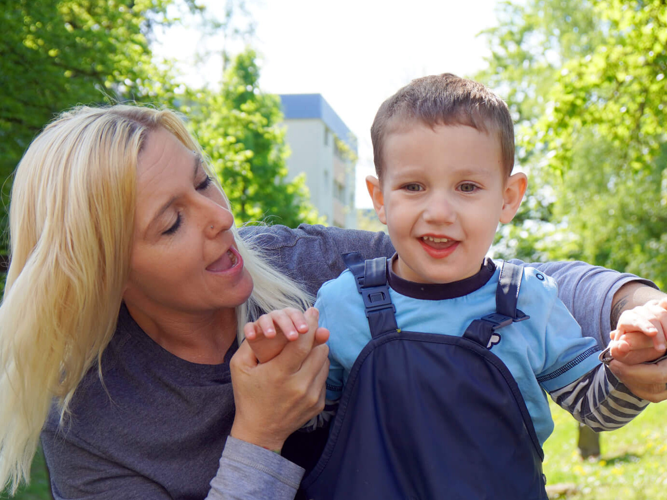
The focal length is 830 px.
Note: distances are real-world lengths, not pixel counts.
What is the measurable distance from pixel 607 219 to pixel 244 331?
1934cm

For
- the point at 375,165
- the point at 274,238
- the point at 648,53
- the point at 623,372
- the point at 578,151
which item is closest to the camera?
the point at 623,372

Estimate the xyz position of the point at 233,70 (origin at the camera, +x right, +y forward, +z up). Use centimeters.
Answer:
(-266, 2241, 478)

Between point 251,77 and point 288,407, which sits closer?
point 288,407

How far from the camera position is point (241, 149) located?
16.2m

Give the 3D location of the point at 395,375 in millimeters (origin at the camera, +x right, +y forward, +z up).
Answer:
(130, 1732, -262)

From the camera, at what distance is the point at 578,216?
66.9ft

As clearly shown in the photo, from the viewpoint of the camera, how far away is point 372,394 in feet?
5.71

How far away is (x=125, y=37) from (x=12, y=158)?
12.9 ft

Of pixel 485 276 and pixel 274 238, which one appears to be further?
pixel 274 238

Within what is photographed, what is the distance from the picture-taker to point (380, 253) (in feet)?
7.52

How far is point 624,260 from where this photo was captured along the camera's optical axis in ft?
67.2

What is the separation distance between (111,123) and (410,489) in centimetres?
111

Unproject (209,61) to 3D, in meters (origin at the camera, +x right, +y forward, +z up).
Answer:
(-3.53, 23.80, 5.33)

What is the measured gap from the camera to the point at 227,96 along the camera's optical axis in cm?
1901

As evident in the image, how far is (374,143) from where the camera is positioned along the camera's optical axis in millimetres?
1886

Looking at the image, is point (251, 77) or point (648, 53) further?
point (251, 77)

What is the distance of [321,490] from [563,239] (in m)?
22.0

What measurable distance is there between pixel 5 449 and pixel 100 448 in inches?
9.1

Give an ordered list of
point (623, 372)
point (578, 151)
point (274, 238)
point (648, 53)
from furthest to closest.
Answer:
point (578, 151) → point (648, 53) → point (274, 238) → point (623, 372)

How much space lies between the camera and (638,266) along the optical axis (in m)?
19.8

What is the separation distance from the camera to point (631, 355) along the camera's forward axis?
1.56 meters

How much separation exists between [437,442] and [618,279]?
593mm
